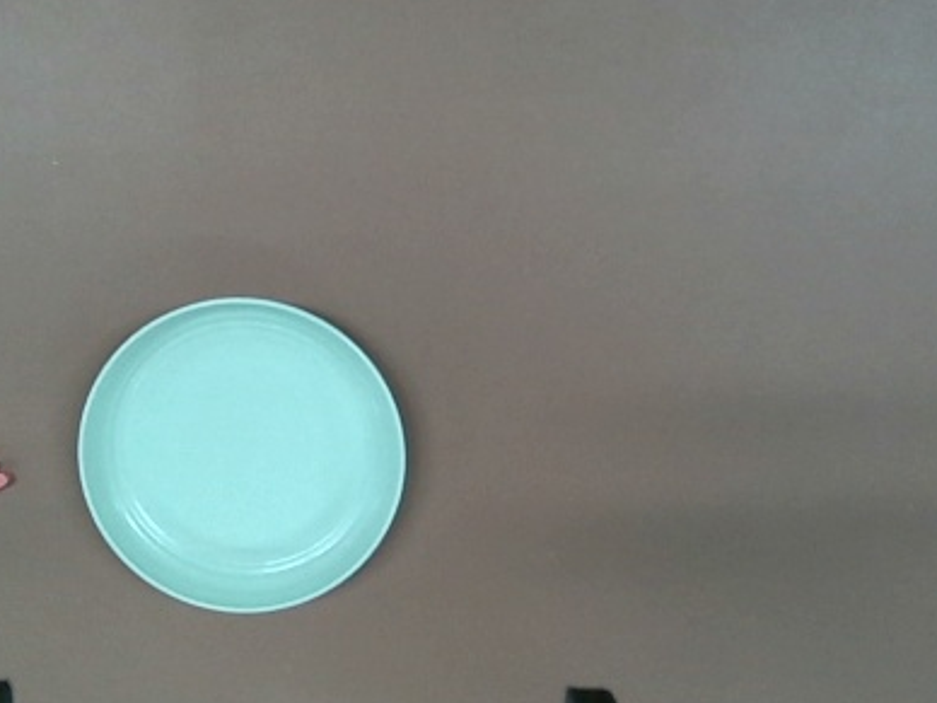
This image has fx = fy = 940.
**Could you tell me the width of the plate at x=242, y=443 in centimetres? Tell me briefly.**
Close to 19.8 cm.

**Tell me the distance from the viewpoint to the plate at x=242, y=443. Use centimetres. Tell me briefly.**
That's 58.5 cm.

